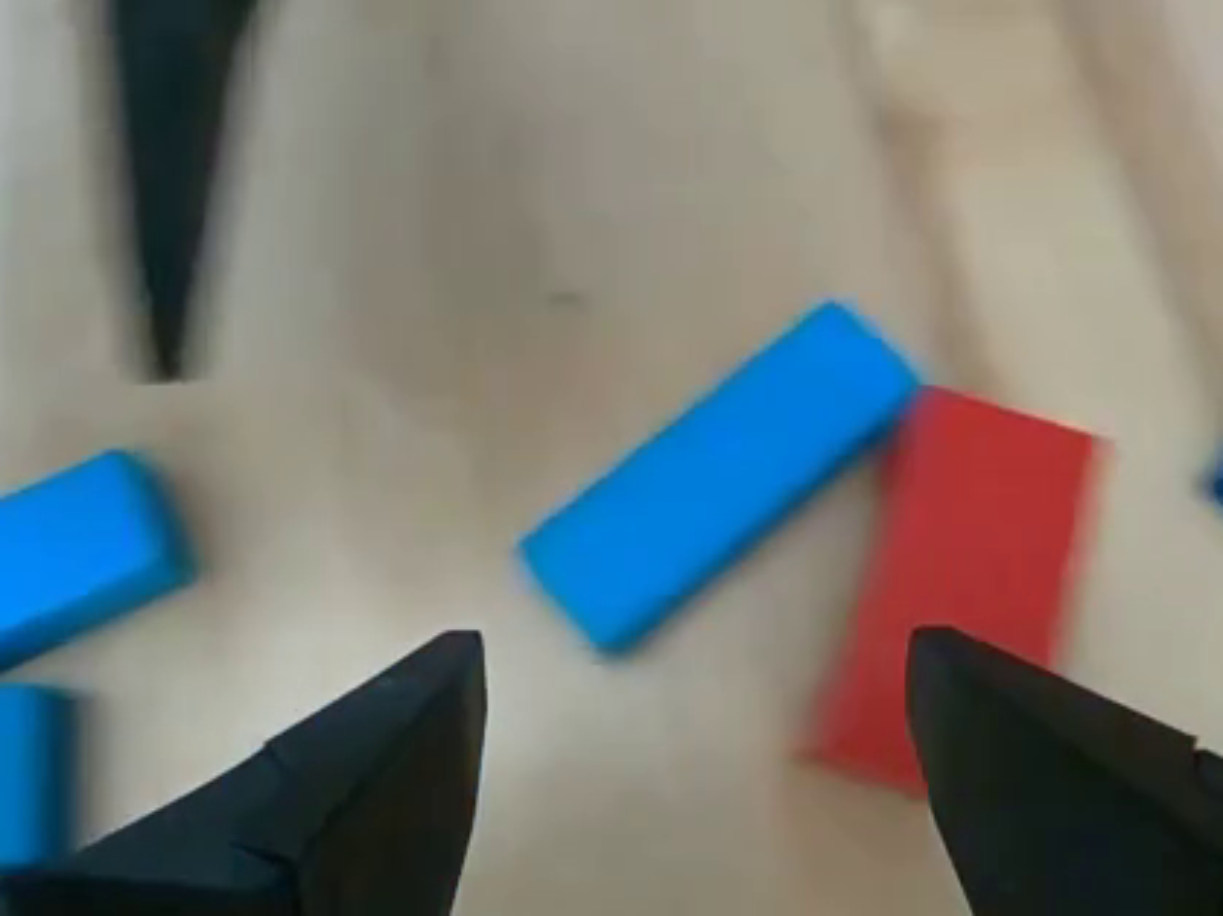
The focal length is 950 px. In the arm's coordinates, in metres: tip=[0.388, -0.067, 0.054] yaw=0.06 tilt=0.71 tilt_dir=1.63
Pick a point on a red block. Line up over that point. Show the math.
Red block: pixel (958, 584)
Where the gripper would land: (670, 751)
Error right in the image ≈ 0.041 m
Error up in the image ≈ 0.021 m
Image right, in the arm's axes = (cos(yaw), sin(yaw)) = (cos(0.06), sin(0.06)) = (0.998, 0.060)
Image up, in the arm's axes = (-sin(yaw), cos(yaw)) = (-0.060, 0.998)
Move = error right × image right + error up × image up = 0.041 × (0.998, 0.060) + 0.021 × (-0.060, 0.998) = (0.040, 0.023) m
Goal = tip + move = (0.388, -0.067) + (0.040, 0.023) = (0.428, -0.044) m
Length of the move = √(0.040² + 0.023²) = 0.046 m
Already lined up (within 0.02 m)? 0.046 ≥ 0.02, so no
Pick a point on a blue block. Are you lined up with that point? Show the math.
Blue block: pixel (719, 474)
Where the gripper would land: (670, 751)
Error right in the image ≈ 0.009 m
Error up in the image ≈ 0.045 m
Image right, in the arm's axes = (cos(yaw), sin(yaw)) = (cos(0.06), sin(0.06)) = (0.998, 0.060)
Image up, in the arm's axes = (-sin(yaw), cos(yaw)) = (-0.060, 0.998)
Move = error right × image right + error up × image up = 0.009 × (0.998, 0.060) + 0.045 × (-0.060, 0.998) = (0.006, 0.045) m
Goal = tip + move = (0.388, -0.067) + (0.006, 0.045) = (0.394, -0.022) m
Length of the move = √(0.006² + 0.045²) = 0.045 m
Lined up (within 0.02 m)? 0.045 ≥ 0.02, so no
